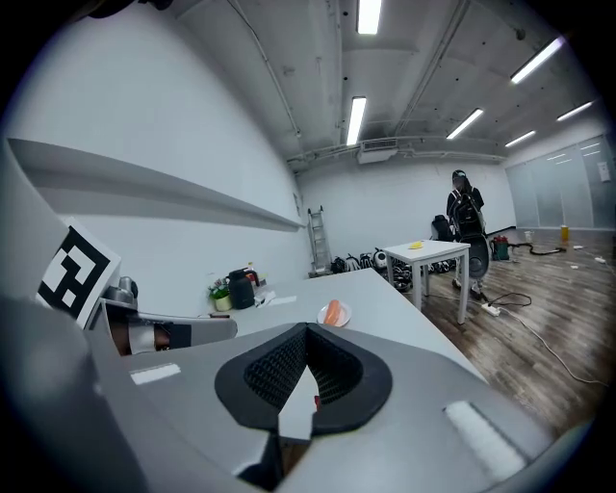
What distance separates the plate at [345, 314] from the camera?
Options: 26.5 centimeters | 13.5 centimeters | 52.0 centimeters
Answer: 52.0 centimeters
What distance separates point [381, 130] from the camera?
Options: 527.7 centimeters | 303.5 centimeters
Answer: 303.5 centimeters
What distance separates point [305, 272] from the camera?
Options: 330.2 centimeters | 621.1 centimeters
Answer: 330.2 centimeters
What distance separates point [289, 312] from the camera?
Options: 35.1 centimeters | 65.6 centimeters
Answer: 65.6 centimeters
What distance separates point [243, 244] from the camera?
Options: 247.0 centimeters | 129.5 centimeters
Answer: 129.5 centimeters
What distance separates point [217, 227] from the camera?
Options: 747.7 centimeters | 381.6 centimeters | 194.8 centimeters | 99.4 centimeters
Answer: 99.4 centimeters
